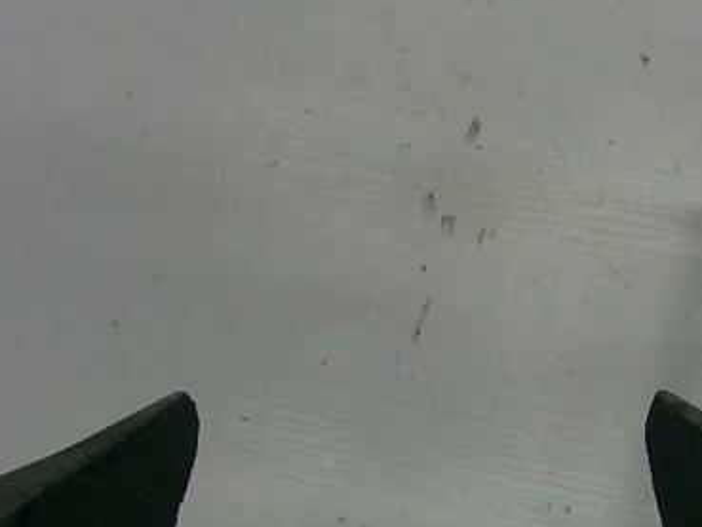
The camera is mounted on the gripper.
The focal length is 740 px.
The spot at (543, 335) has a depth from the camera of 29.3 cm.
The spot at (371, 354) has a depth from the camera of 30.5 cm.
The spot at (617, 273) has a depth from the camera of 28.6 cm.
